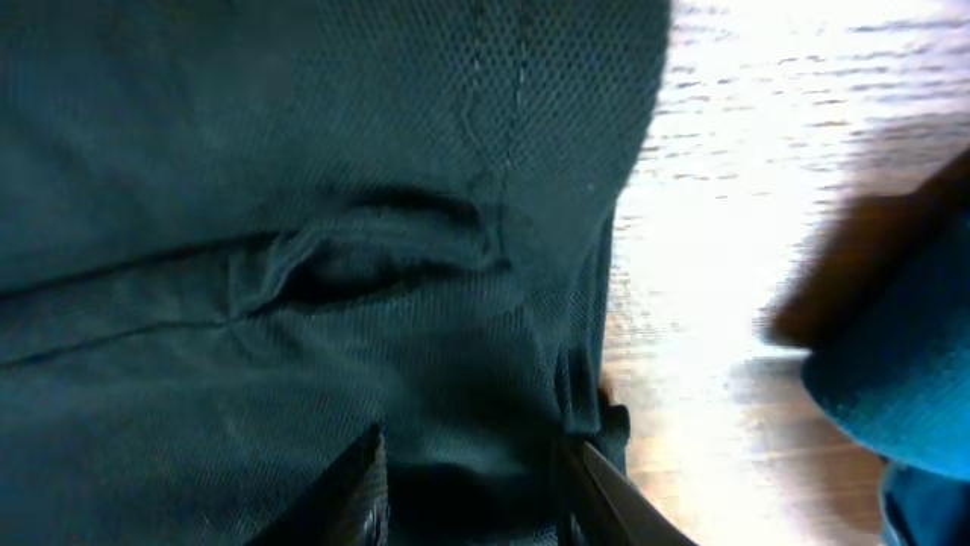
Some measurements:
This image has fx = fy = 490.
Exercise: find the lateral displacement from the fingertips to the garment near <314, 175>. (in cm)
2.4 to the left
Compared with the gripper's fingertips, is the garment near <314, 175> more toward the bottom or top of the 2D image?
top
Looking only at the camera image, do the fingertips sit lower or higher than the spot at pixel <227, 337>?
lower
